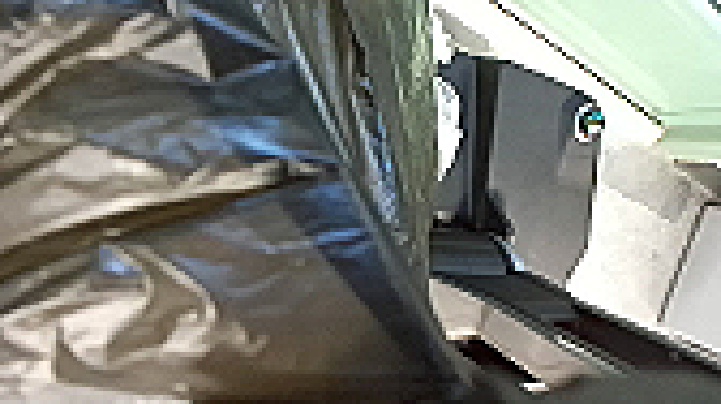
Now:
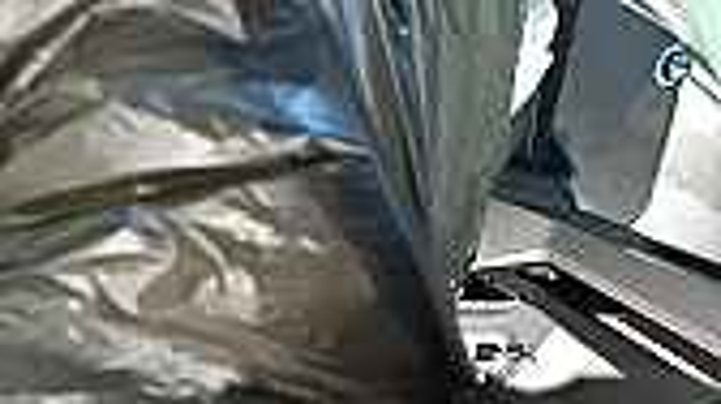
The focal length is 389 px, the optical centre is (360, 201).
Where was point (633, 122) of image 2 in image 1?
[561, 175]
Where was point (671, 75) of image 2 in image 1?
[589, 130]
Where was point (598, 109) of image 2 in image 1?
[527, 169]
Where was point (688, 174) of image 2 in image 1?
[633, 194]
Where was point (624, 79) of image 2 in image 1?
[547, 139]
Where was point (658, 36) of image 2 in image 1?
[572, 98]
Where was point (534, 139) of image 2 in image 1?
[473, 200]
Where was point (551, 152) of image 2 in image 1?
[488, 212]
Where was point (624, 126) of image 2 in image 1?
[553, 180]
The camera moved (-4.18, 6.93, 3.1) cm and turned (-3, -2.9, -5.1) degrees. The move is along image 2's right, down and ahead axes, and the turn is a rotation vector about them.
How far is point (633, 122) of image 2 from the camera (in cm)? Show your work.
Same point in image 1: (561, 175)
Lens distortion: small
With the camera's turn undone = (561, 175) rotated by (3, 2.9, 5.1) degrees = (590, 173)
Disparity in y = 173 - 122 = 51 px
Pixels from centre = 173 - 201 = -28 px
Depth = (focal length · move down - pixels from centre · move ahead) / disparity = (389 · 6.93 - (-28) · 3.1) / 51 = (2695.77 - (-86.8)) / 51 = 2782.57 / 51 = 54.6 cm
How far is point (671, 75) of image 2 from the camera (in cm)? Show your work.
Same point in image 1: (589, 130)
Lens distortion: small
With the camera's turn undone = (589, 130) rotated by (3, 2.9, 5.1) degrees = (625, 129)
Disparity in y = 129 - 75 = 54 px
Pixels from centre = 129 - 201 = -72 px
Depth = (focal length · move down - pixels from centre · move ahead) / disparity = (389 · 6.93 - (-72) · 3.1) / 54 = (2695.77 - (-223.2)) / 54 = 2918.97 / 54 = 54.1 cm
